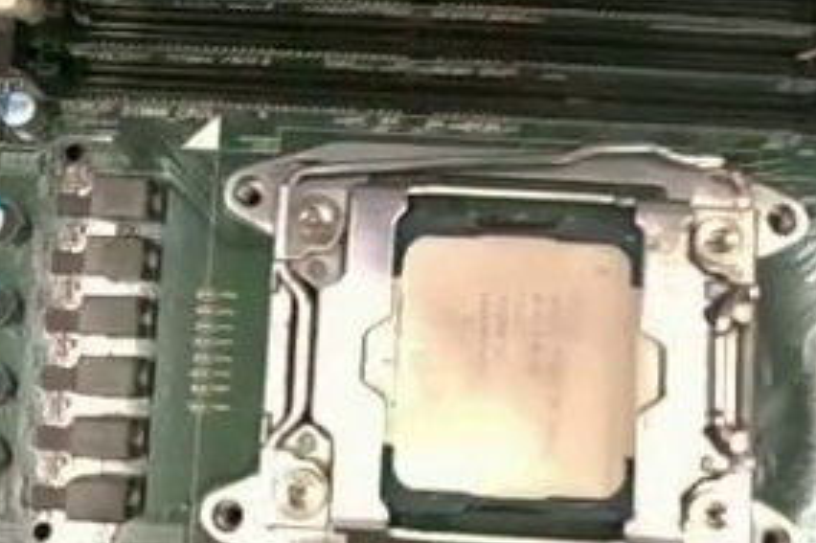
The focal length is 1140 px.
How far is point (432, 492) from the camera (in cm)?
19.2
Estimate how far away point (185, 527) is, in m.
0.197
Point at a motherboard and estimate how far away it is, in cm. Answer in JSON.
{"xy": [168, 282], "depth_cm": 20.2}
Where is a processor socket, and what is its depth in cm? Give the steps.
Position in the image: (512, 346)
Endpoints: (271, 359), (750, 376)
Size in the image = √((750 - 271)² + (376 - 359)²) = 479 px
True size ≈ 8.2 cm
Distance = focal length · true size / size in the image = 1140 · 8.2 / 479 = 19.5 cm
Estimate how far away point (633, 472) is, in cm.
19.1
